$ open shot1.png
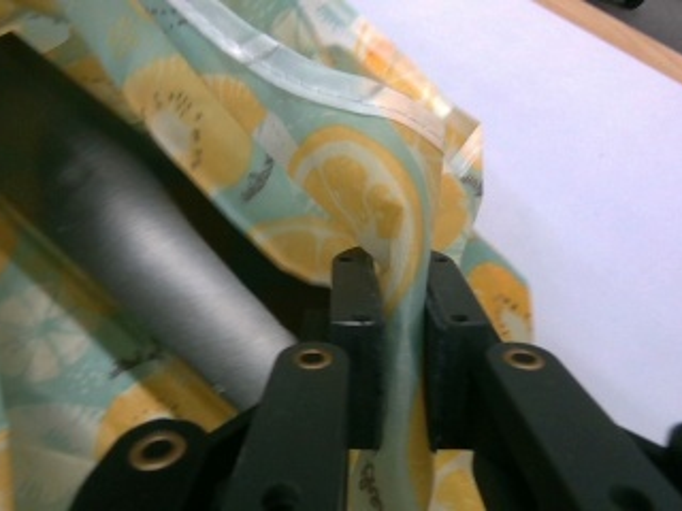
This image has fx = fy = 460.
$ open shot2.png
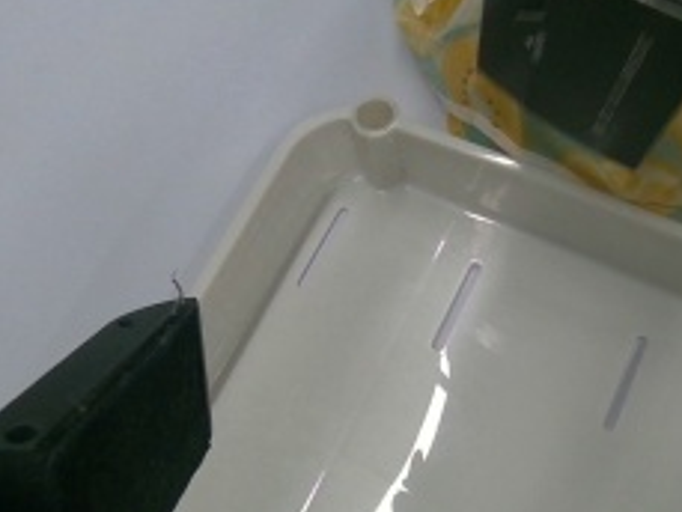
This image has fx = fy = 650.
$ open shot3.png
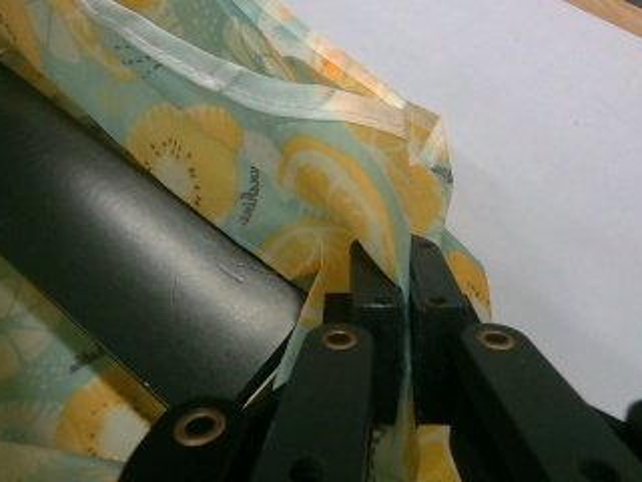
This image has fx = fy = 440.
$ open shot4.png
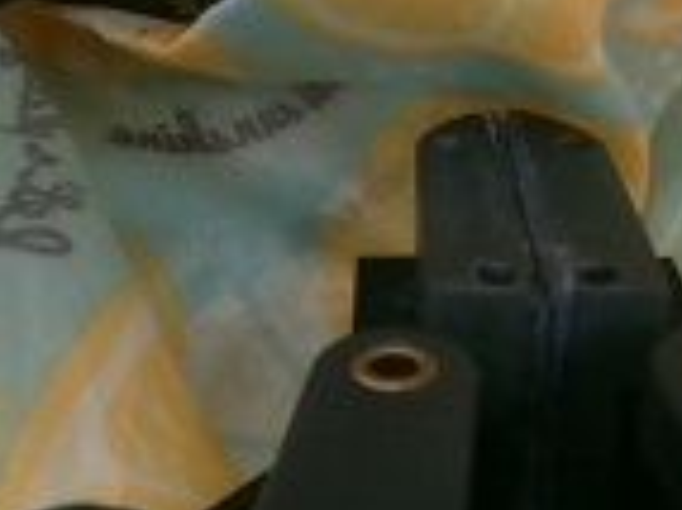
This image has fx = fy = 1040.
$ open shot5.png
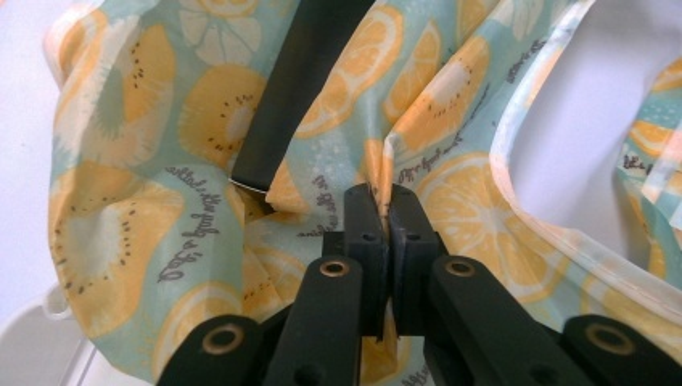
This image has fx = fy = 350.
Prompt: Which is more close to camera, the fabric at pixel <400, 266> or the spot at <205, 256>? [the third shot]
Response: The fabric at pixel <400, 266>

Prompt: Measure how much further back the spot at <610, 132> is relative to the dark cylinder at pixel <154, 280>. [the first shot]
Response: 6.0 inches

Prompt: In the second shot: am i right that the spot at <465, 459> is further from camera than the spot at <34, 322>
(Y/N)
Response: N

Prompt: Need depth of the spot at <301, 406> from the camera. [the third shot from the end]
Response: 2.2 inches

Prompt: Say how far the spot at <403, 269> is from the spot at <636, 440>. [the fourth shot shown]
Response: 1.0 inches

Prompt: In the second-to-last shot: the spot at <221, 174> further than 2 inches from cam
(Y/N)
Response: Y

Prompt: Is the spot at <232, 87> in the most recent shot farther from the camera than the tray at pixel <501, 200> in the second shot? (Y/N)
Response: N

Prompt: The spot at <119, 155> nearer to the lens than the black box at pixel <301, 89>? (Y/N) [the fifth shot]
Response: Y

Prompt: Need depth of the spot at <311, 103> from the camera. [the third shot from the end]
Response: 3.8 inches

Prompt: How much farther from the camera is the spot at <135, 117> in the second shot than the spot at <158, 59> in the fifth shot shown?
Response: 6.8 inches

